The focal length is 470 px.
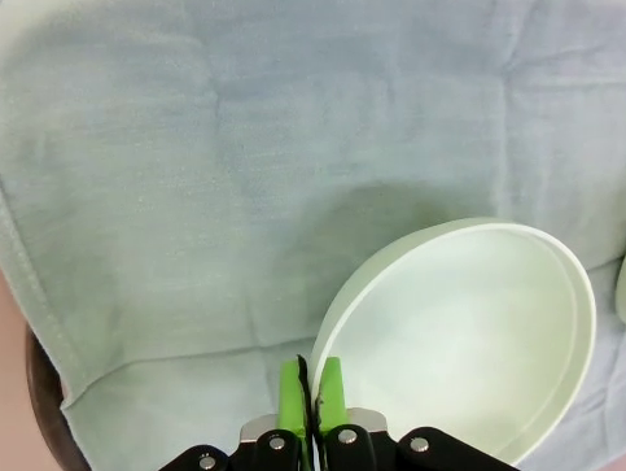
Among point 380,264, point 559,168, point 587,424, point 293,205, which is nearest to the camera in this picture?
point 380,264

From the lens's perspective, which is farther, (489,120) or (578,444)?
(578,444)

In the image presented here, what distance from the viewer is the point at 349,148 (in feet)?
0.55

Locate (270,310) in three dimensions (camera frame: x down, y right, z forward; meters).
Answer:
(0.029, -0.016, 0.180)

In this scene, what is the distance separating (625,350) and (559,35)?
20.5 centimetres

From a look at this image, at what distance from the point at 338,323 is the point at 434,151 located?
0.264 ft

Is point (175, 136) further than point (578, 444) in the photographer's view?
No

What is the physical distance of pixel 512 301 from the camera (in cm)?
17.3

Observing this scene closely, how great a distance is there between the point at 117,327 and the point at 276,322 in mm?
62

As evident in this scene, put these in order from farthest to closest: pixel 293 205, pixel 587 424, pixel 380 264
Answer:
pixel 587 424 > pixel 293 205 > pixel 380 264

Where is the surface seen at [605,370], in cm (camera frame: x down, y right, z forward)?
(8.7, 18.7, 25.1)

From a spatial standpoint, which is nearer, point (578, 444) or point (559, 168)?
point (559, 168)

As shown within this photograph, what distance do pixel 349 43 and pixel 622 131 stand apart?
0.15 m

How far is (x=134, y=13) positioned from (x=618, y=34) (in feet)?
0.66

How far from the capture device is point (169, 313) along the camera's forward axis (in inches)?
6.71

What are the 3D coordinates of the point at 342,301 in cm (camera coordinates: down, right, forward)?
(2.1, 0.9, 14.5)

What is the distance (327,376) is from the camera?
0.421 feet

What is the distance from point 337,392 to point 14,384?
150mm

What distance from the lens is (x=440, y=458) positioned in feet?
0.30

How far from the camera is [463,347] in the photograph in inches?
7.05

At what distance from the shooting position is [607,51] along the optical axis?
17.4 centimetres

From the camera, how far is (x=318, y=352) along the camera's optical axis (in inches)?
5.42

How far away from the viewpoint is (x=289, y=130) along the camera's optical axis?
0.16 metres
